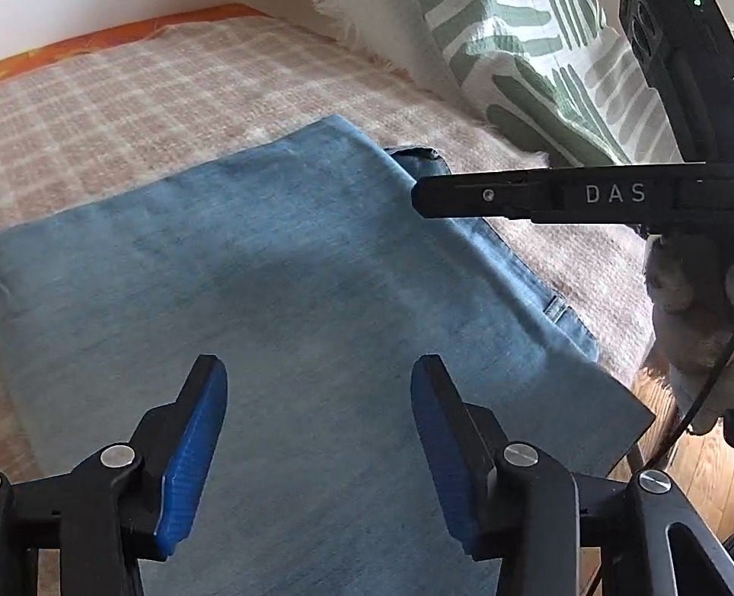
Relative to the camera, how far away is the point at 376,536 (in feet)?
0.485

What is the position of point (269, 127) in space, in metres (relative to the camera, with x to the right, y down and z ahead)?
(-0.077, -0.136, 0.351)

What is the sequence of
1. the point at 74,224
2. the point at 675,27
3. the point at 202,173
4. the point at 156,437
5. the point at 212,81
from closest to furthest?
the point at 156,437, the point at 675,27, the point at 74,224, the point at 202,173, the point at 212,81

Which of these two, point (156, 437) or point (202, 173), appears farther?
point (202, 173)

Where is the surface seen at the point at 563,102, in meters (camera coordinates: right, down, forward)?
(0.213, -0.198, 0.432)

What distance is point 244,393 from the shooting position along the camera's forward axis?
0.568 feet

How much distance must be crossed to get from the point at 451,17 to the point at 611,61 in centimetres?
46.6

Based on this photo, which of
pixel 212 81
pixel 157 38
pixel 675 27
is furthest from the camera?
pixel 157 38

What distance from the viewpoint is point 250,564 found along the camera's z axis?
0.135 metres

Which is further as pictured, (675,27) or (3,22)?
(3,22)

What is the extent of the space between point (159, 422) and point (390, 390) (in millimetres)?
112

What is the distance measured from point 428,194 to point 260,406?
11.2 cm

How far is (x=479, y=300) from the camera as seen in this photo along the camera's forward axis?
0.710ft

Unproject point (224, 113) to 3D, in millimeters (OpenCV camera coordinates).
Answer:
(-116, -150, 351)

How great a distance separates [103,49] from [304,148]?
0.348 m

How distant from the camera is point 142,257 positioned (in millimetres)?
190

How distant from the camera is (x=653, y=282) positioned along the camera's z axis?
0.558 ft

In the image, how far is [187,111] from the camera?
0.342 metres

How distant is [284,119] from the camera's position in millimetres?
363

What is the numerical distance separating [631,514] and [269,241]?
18.2 cm

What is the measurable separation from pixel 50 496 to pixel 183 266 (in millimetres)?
142

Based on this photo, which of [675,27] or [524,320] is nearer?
[675,27]

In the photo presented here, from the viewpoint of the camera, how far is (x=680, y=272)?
6.27 inches
